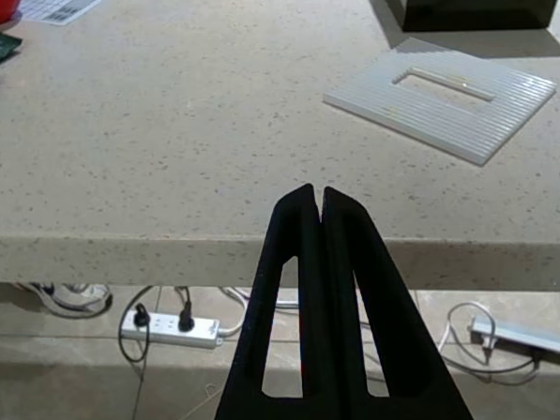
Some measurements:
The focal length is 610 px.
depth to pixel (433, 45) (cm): 54.8
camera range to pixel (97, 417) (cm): 113.5
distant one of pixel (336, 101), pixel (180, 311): pixel (180, 311)
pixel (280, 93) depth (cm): 48.8
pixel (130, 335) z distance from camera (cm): 126.6
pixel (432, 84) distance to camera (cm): 49.2
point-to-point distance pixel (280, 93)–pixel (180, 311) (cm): 88.3
